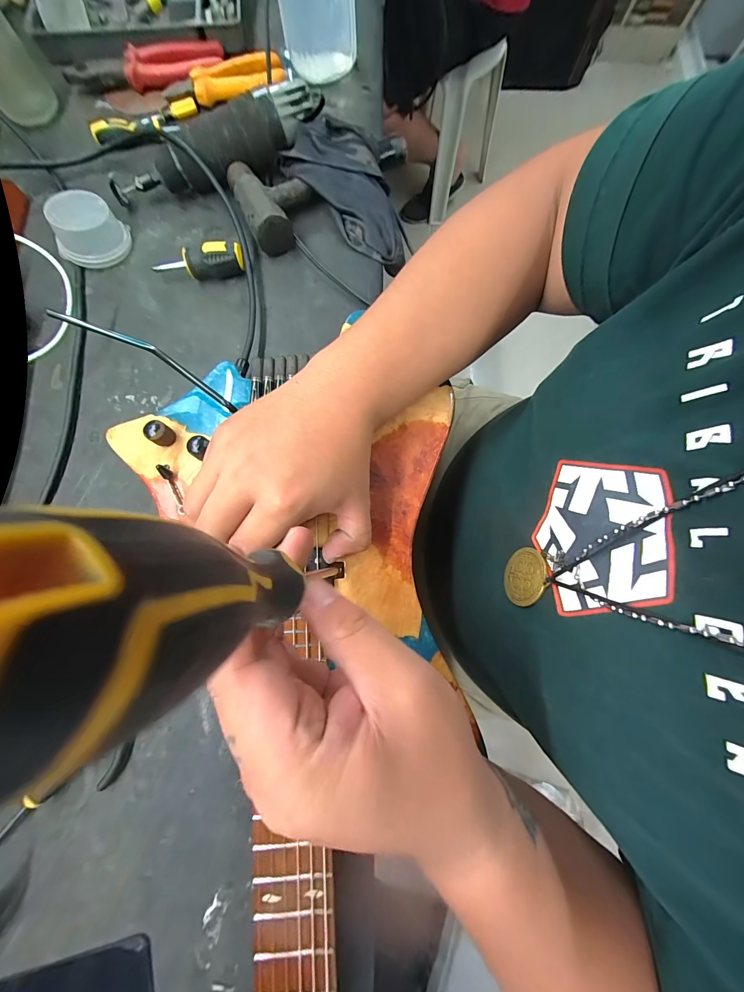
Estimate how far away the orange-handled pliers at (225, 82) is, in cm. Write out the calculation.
Edge pixels: (165, 100), (282, 61)
Physical size across the view ≈ 15.9 cm
Apparent size = √((282 - 165)² + (100 - 61)²) = 123 px
Focal length ≈ 330 px
Depth = focal length · physical size / apparent size = 330 · 15.9 / 123 = 42.7 cm
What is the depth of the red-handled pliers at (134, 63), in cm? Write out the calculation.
Edge pixels: (61, 70), (223, 59)
Physical size across the view ≈ 21.3 cm
Apparent size = √((223 - 61)² + (70 - 59)²) = 162 px
Depth = focal length · physical size / apparent size = 330 · 21.3 / 162 = 43.4 cm
